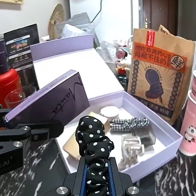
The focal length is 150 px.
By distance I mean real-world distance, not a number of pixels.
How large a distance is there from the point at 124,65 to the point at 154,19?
3555 mm

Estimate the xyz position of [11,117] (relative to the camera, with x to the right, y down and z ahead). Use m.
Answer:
(-0.080, 0.016, 0.120)

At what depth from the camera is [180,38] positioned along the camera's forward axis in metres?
0.273

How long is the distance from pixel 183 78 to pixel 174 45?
79 mm

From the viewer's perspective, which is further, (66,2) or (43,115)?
(66,2)

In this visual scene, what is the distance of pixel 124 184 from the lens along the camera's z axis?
80mm

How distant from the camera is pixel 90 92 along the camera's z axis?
40.5 cm

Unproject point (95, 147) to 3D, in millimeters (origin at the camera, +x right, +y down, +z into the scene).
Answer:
(-2, 39, 113)

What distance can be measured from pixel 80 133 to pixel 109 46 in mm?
533

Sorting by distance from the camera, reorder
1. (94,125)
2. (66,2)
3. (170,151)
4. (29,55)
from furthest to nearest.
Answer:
(66,2)
(29,55)
(170,151)
(94,125)

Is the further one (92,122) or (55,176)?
(55,176)

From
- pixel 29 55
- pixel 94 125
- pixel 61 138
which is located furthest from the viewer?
pixel 29 55

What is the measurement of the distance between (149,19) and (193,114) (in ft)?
12.708

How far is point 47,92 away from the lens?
0.140 metres

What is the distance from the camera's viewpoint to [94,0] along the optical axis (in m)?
0.945

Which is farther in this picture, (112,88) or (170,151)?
(112,88)

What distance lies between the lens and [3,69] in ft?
1.204

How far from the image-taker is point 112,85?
0.433 metres

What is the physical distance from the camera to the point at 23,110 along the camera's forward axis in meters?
0.126

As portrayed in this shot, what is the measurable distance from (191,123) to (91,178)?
0.243 metres

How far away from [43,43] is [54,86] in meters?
0.375

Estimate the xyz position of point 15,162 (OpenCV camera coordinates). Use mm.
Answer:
(-59, 43, 87)

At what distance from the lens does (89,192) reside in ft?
0.294
